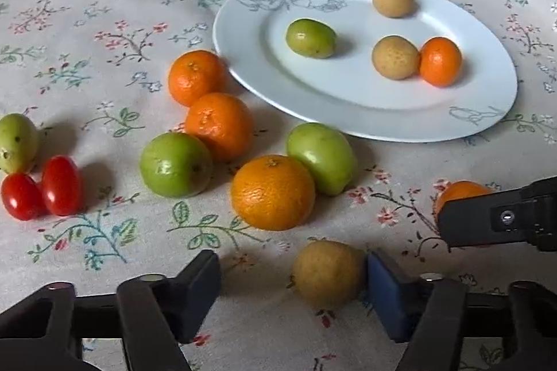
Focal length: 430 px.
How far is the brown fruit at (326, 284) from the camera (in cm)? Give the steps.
Real size ≈ 2.5 cm
Edge pixels: (323, 309), (333, 241)
Size in pixels = √((333 - 323)² + (309 - 241)²) = 69 px
Distance = focal length · real size / size in pixels = 430 · 2.5 / 69 = 15.6 cm
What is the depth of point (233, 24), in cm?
26.8
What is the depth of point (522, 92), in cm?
26.9
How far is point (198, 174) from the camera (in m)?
0.18
